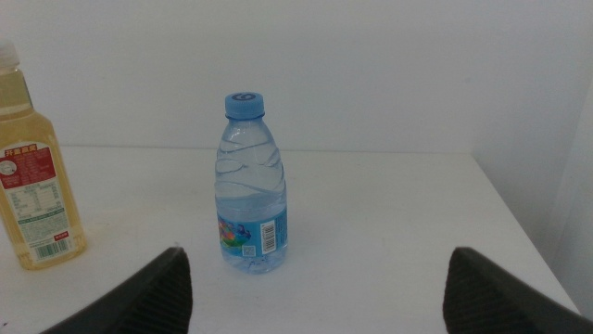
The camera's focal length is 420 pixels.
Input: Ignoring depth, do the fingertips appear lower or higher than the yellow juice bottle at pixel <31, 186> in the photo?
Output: lower
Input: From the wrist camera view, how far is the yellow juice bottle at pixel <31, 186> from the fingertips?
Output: 343 mm
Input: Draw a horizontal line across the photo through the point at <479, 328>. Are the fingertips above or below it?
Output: above
